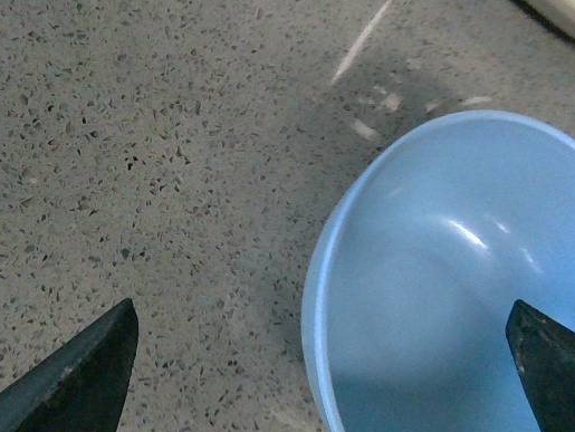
Query: How far are the blue bowl seen at x=479, y=284 and the spot at pixel x=112, y=237 from each other in mm? Leave out the unit.
Result: 144
Query: Report the depth value at the blue bowl seen at x=479, y=284. In mm, please. Leave out the unit.
Result: 184
Query: From where the camera stands, is the spot at pixel x=313, y=67 or the spot at pixel x=135, y=32 closer?
Result: spot at pixel x=135, y=32
